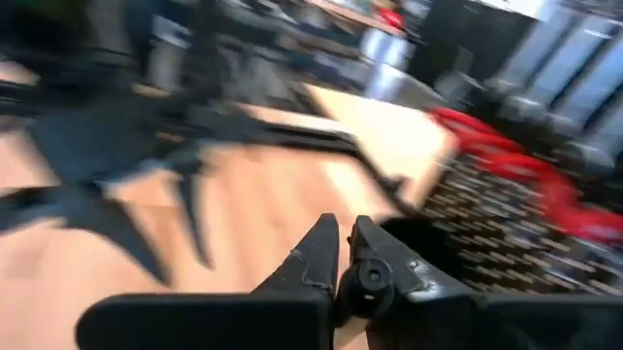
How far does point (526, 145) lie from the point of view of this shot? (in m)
Estimated at 0.330m.

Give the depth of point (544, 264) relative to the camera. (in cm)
31.0cm.

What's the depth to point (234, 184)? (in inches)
About 20.6in from the camera.

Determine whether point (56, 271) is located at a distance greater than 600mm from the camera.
Nope.

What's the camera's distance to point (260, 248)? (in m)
It's roughly 0.428m from the lens.

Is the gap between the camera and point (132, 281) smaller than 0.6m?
Yep.

